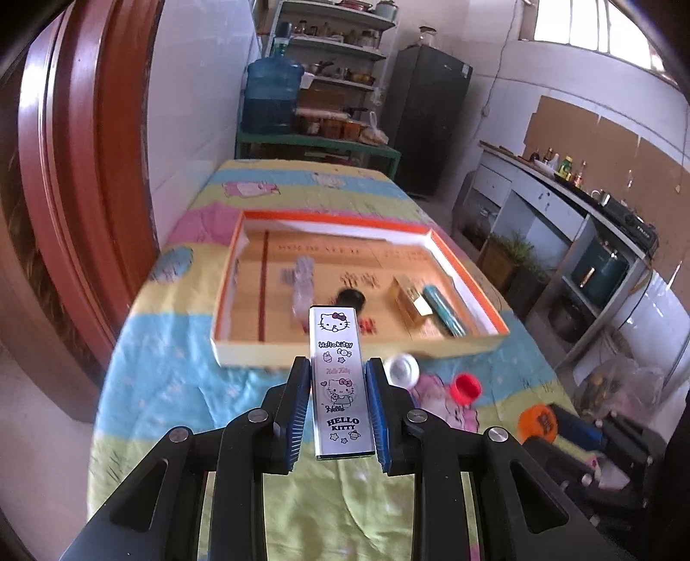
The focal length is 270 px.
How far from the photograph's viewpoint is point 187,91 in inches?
11.03

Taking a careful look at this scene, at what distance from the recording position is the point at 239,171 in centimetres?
58.2

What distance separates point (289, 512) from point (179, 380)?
131 mm

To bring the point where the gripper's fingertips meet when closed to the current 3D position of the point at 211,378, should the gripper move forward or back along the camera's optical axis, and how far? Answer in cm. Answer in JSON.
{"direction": "forward", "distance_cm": 5.8}

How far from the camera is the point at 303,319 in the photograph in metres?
0.26

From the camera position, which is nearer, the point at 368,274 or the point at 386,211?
the point at 368,274

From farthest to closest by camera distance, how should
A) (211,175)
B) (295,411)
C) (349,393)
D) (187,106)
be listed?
(211,175) > (187,106) > (349,393) > (295,411)

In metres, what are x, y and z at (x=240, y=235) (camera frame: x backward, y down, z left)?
(-0.328, -0.080, 0.131)

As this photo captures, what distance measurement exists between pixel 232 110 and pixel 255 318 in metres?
0.91

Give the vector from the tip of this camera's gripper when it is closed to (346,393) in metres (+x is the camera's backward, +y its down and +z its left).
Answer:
(0.017, 0.008, -0.003)

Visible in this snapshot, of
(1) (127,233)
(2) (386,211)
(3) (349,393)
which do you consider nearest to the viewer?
(3) (349,393)

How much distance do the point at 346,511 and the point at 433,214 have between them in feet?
7.66

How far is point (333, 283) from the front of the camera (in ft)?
0.99

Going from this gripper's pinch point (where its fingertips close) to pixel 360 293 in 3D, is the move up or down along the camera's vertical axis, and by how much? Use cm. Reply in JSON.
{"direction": "up", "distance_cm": 3.7}

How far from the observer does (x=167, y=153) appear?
27.8 cm

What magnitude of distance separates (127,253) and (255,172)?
1.465 ft

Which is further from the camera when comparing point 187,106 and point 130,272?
point 187,106

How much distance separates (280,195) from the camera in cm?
48.5

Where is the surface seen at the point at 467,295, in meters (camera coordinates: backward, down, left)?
(-0.331, 0.000, -0.172)

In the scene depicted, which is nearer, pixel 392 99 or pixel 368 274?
pixel 368 274

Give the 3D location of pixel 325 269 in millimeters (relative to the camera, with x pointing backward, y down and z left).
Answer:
(-316, -32, 17)

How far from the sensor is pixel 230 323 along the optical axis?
0.767 ft

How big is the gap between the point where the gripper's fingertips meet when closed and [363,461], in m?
0.09

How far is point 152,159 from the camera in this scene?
9.28 inches

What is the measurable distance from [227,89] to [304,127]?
578 mm

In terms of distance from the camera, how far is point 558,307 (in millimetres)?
1029

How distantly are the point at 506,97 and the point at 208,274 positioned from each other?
256.8 cm
